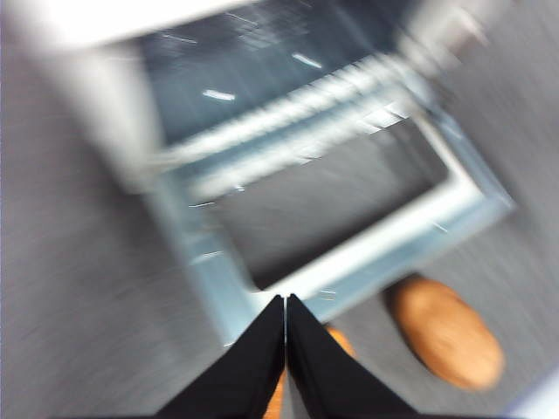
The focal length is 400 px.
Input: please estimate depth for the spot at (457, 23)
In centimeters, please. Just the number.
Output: 36.3
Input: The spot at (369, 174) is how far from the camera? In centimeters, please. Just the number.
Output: 41.2
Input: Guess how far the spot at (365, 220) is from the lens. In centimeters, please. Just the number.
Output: 39.4
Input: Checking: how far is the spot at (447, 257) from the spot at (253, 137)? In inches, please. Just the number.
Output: 8.9
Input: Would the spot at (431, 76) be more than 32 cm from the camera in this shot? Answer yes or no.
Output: yes
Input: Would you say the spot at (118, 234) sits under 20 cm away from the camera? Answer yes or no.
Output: no
